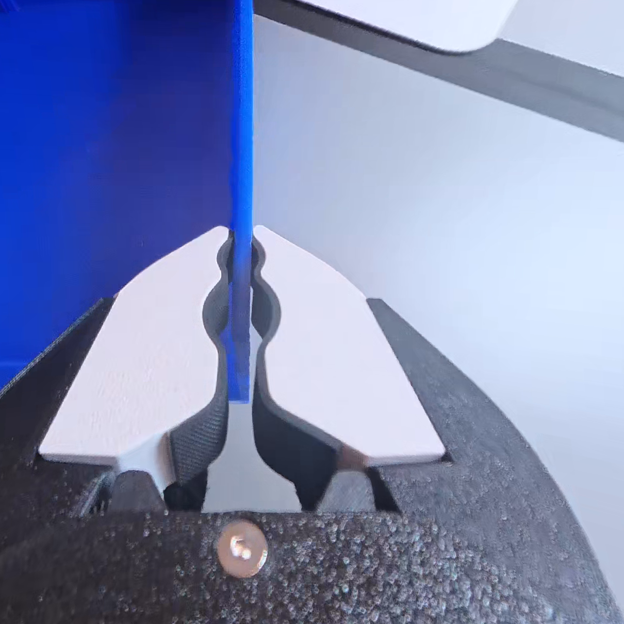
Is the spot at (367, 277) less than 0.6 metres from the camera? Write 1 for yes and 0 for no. 1
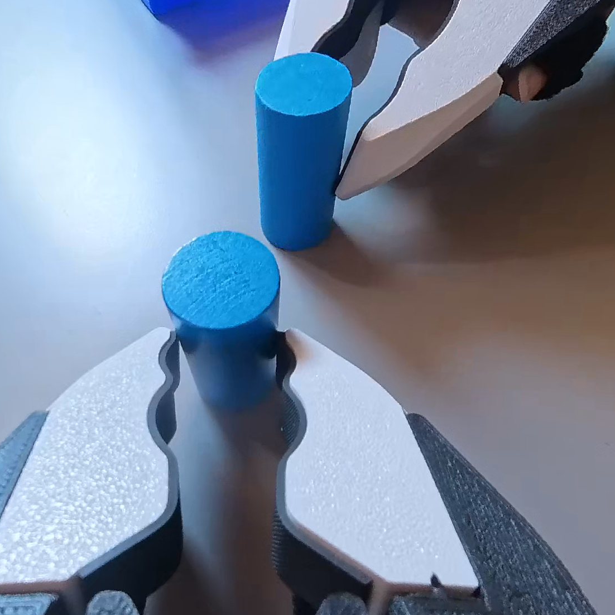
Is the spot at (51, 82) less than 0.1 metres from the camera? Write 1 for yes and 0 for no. 0
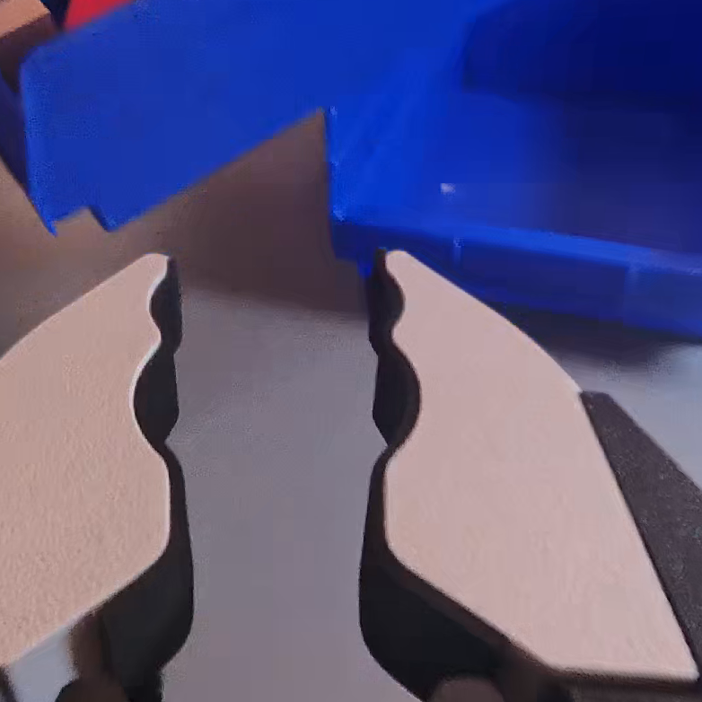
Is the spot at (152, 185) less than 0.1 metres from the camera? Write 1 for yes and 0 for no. 0
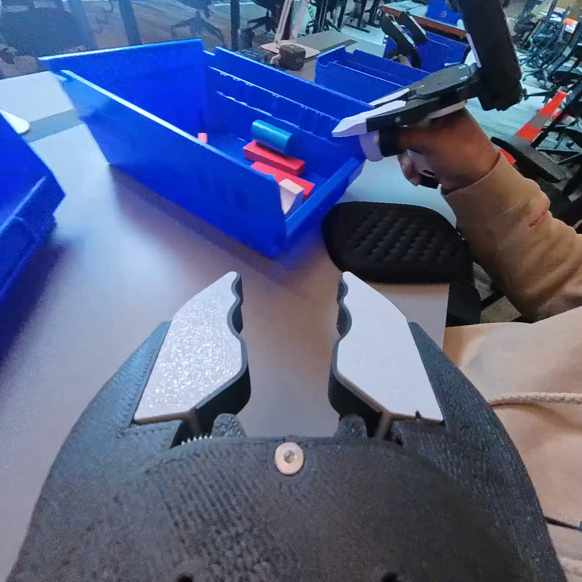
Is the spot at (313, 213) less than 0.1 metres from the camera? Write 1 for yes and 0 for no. 0
